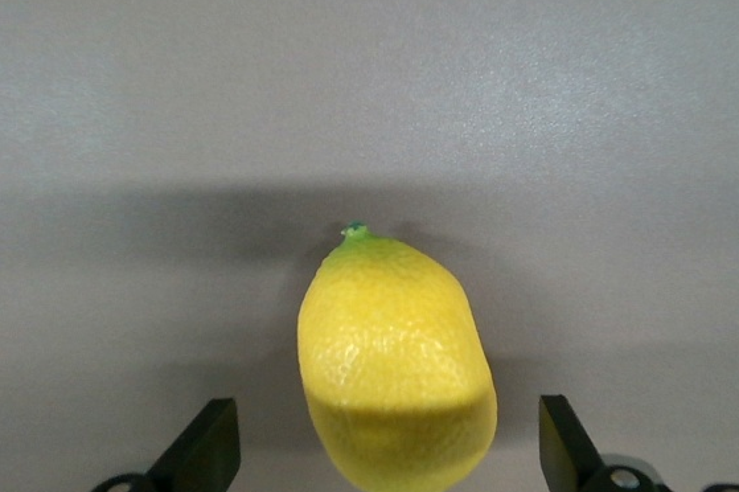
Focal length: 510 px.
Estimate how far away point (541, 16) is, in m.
0.186
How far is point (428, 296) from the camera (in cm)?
15.7
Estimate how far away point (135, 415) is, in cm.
20.4
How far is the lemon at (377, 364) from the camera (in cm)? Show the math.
True size: about 5.6 cm
Edge pixels: (304, 388), (477, 333)
Size in pixels = sqrt((477 - 304)^2 + (388 - 333)^2) = 182 px
Distance from the camera = focal length * true size / size in pixels = 510 * 5.6 / 182 = 15.7 cm
